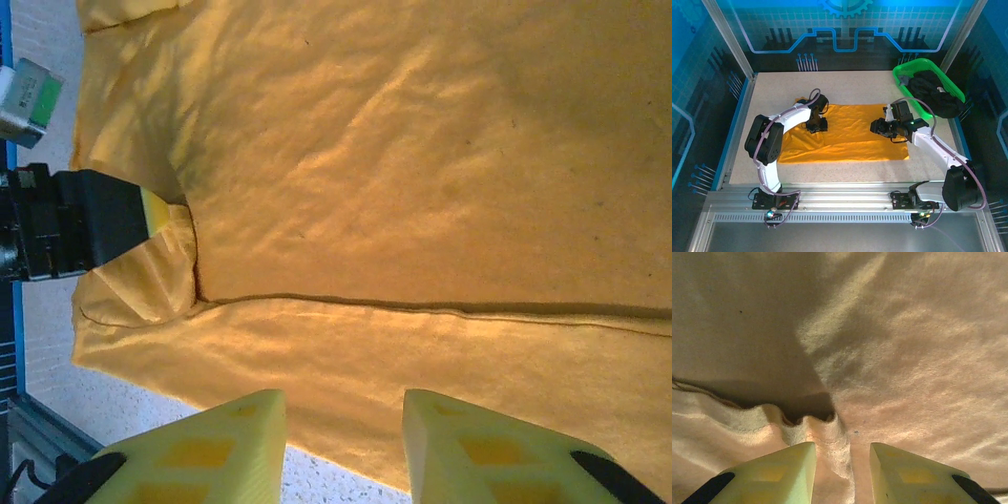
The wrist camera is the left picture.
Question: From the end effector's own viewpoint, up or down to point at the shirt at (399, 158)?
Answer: Up

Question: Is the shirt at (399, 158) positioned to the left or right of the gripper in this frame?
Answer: Right

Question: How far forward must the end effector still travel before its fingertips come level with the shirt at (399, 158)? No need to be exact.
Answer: 16 centimeters

